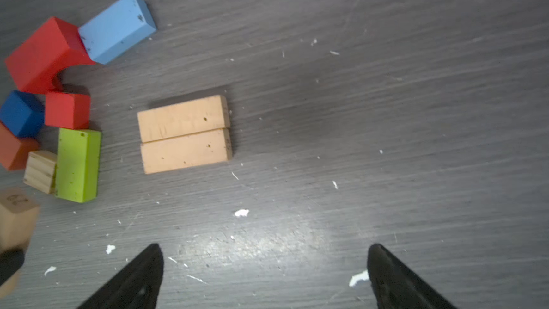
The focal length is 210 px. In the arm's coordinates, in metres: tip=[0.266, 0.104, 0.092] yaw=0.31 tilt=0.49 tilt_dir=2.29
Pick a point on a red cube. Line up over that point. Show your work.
Red cube: at (67, 108)
Where the gripper would land: (287, 194)
Error right in the image ≈ -0.201 m
Error up in the image ≈ 0.068 m
Image right, in the arm's axes = (cos(yaw), sin(yaw)) = (cos(0.31), sin(0.31)) = (0.952, 0.305)
Image up, in the arm's axes = (-sin(yaw), cos(yaw)) = (-0.305, 0.952)
Move = error right × image right + error up × image up = -0.201 × (0.952, 0.305) + 0.068 × (-0.305, 0.952) = (-0.212, 0.003) m
New position = tip + move = (0.266, 0.104) + (-0.212, 0.003) = (0.054, 0.107) m
Length of the move = √((-0.212)² + 0.003²) = 0.212 m
Lined up before the move (within 0.02 m)? 0.212 ≥ 0.02, so no
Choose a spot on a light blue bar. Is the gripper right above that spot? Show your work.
Light blue bar: at (124, 24)
Where the gripper would land: (287, 194)
Error right in the image ≈ -0.136 m
Error up in the image ≈ 0.132 m
Image right, in the arm's axes = (cos(yaw), sin(yaw)) = (cos(0.31), sin(0.31)) = (0.952, 0.305)
Image up, in the arm's axes = (-sin(yaw), cos(yaw)) = (-0.305, 0.952)
Move = error right × image right + error up × image up = -0.136 × (0.952, 0.305) + 0.132 × (-0.305, 0.952) = (-0.170, 0.084) m
New position = tip + move = (0.266, 0.104) + (-0.170, 0.084) = (0.096, 0.188) m
Length of the move = √((-0.170)² + 0.084²) = 0.190 m
Lined up (within 0.02 m)? 0.190 ≥ 0.02, so no
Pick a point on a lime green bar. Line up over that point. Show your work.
Lime green bar: at (77, 165)
Where the gripper would land: (287, 194)
Error right in the image ≈ -0.192 m
Error up in the image ≈ 0.018 m
Image right, in the arm's axes = (cos(yaw), sin(yaw)) = (cos(0.31), sin(0.31)) = (0.952, 0.305)
Image up, in the arm's axes = (-sin(yaw), cos(yaw)) = (-0.305, 0.952)
Move = error right × image right + error up × image up = -0.192 × (0.952, 0.305) + 0.018 × (-0.305, 0.952) = (-0.188, -0.041) m
New position = tip + move = (0.266, 0.104) + (-0.188, -0.041) = (0.078, 0.063) m
Length of the move = √((-0.188)² + (-0.041)²) = 0.192 m
Lined up before the move (within 0.02 m)? 0.192 ≥ 0.02, so no
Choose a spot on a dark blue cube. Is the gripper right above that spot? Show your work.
Dark blue cube: at (21, 114)
Where the gripper would land: (287, 194)
Error right in the image ≈ -0.252 m
Error up in the image ≈ 0.063 m
Image right, in the arm's axes = (cos(yaw), sin(yaw)) = (cos(0.31), sin(0.31)) = (0.952, 0.305)
Image up, in the arm's axes = (-sin(yaw), cos(yaw)) = (-0.305, 0.952)
Move = error right × image right + error up × image up = -0.252 × (0.952, 0.305) + 0.063 × (-0.305, 0.952) = (-0.259, -0.017) m
New position = tip + move = (0.266, 0.104) + (-0.259, -0.017) = (0.007, 0.087) m
Length of the move = √((-0.259)² + (-0.017)²) = 0.260 m
Lined up (within 0.02 m)? 0.260 ≥ 0.02, so no
